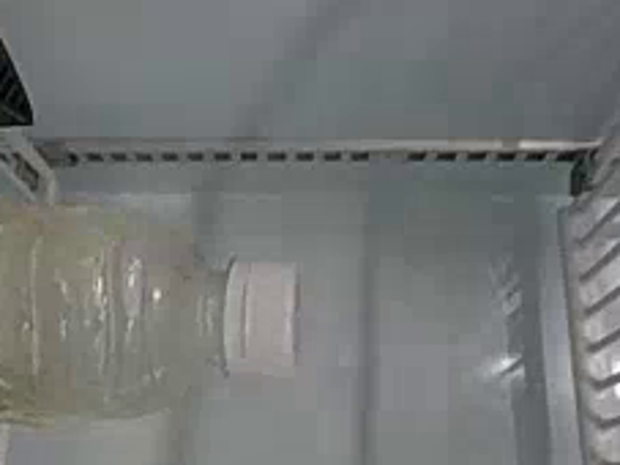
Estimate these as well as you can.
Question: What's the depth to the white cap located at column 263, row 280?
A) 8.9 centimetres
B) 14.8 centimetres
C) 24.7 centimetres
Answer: B)

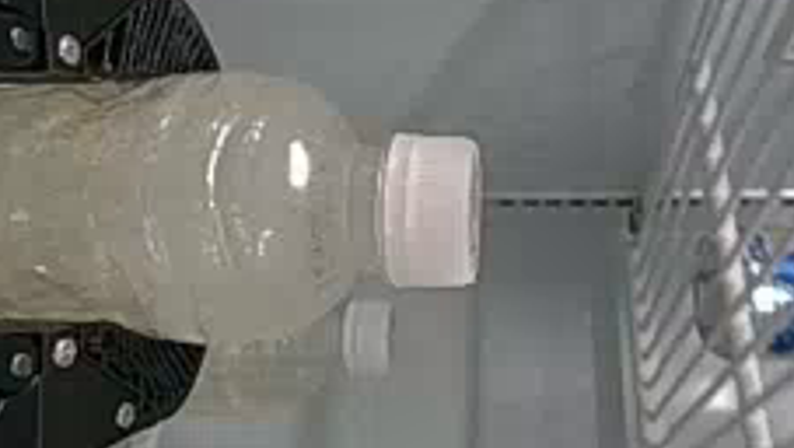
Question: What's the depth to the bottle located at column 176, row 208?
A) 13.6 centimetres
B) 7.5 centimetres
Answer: A)

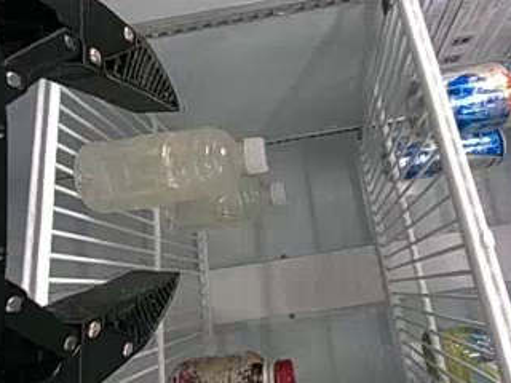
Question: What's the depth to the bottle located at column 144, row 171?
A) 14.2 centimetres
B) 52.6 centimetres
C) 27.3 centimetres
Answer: C)

